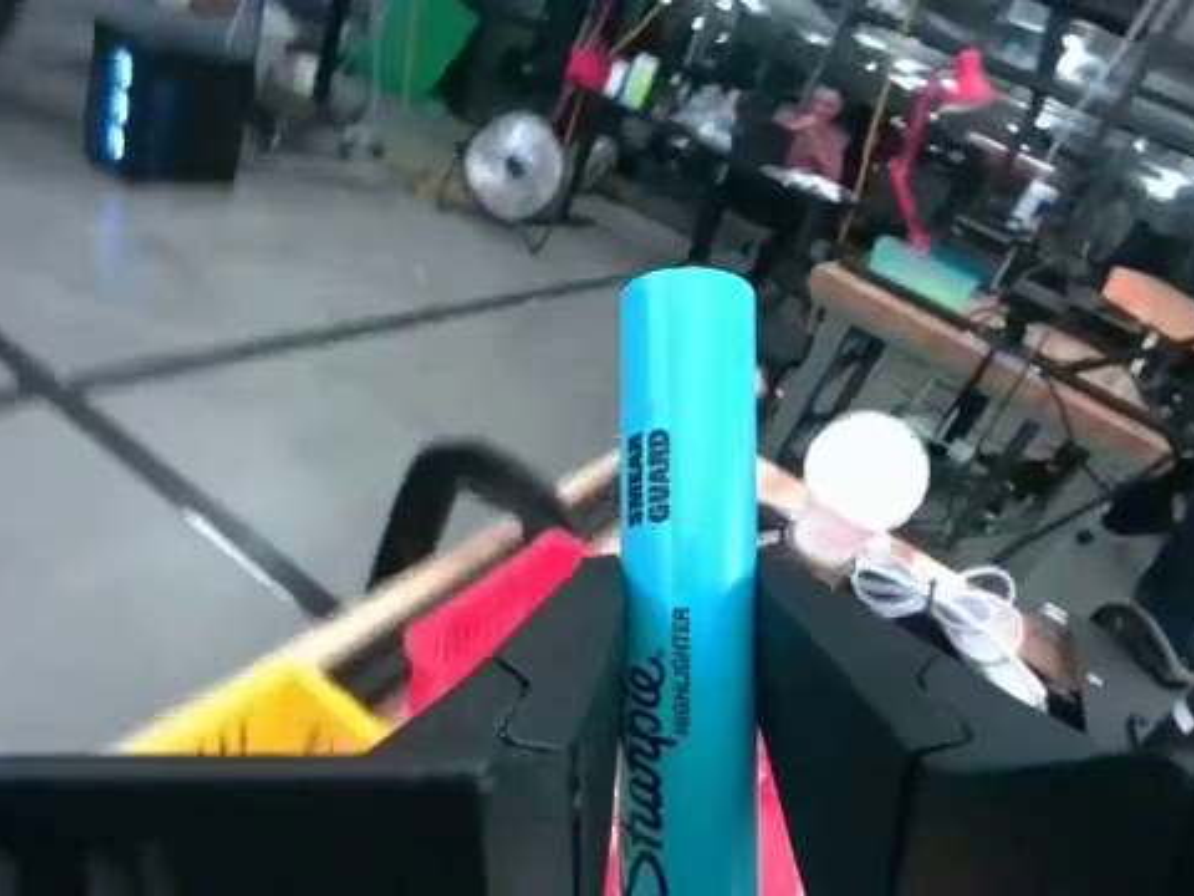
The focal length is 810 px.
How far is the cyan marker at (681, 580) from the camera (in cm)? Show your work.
Actual span ≈ 1.6 cm
Opposite edges: (625, 581), (755, 580)
Apparent span = √((755 − 625)² + (581 − 580)²) = 130 px
Depth = focal length × actual span / apparent span = 810 × 1.6 / 130 = 10.0 cm
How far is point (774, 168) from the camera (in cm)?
363.5
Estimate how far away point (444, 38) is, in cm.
459.2
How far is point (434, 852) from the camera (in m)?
0.037
